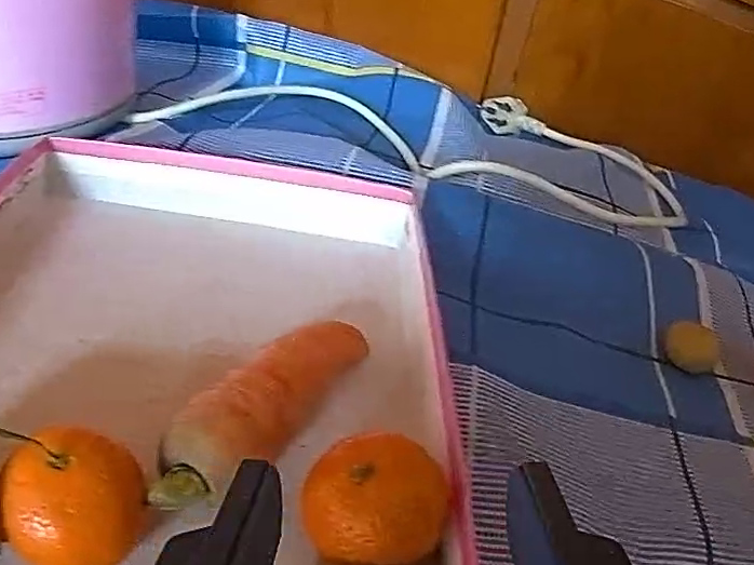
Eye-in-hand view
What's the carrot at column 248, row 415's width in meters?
Roughly 0.027 m.
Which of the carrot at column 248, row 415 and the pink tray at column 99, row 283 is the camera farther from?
The pink tray.
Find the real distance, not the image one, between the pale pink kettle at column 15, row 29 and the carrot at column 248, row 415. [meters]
Roughly 0.269 m.
